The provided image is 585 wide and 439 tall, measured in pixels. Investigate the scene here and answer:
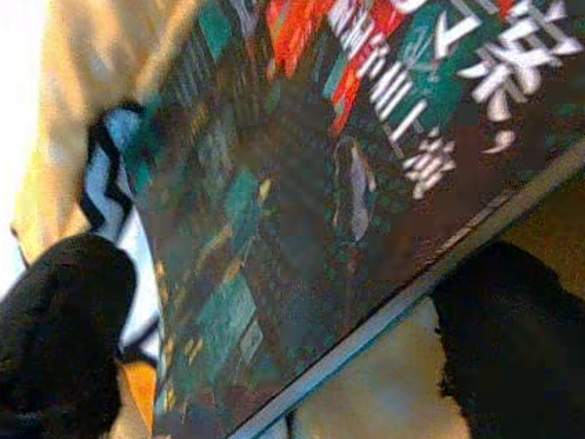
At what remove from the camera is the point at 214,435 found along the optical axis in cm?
13.1

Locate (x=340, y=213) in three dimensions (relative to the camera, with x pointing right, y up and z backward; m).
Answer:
(0.009, 0.001, -0.107)

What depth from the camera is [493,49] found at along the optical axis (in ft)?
0.27

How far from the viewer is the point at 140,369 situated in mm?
244

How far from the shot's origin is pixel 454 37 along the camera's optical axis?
9.0 cm

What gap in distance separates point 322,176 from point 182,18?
4.74 inches

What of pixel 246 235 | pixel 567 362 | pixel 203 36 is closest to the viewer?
pixel 567 362

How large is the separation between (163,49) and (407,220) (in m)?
0.16

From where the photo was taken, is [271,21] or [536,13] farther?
[271,21]

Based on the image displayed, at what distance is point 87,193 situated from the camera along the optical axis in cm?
24.4

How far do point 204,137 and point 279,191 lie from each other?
62 millimetres

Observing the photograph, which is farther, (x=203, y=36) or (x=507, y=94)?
(x=203, y=36)

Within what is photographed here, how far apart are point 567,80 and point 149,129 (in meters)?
0.19

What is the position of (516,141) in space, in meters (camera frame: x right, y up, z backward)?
(0.029, 0.010, -0.074)

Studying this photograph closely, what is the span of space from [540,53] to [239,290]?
3.63 inches

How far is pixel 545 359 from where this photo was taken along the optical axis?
7.3 centimetres

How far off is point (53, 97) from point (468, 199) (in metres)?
0.20

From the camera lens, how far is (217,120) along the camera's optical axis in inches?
7.07

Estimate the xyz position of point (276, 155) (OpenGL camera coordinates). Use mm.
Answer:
(-4, 16, -139)

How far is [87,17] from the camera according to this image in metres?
0.21

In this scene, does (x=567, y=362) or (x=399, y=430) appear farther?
(x=399, y=430)

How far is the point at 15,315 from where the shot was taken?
0.228ft

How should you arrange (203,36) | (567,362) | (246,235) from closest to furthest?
(567,362) → (246,235) → (203,36)
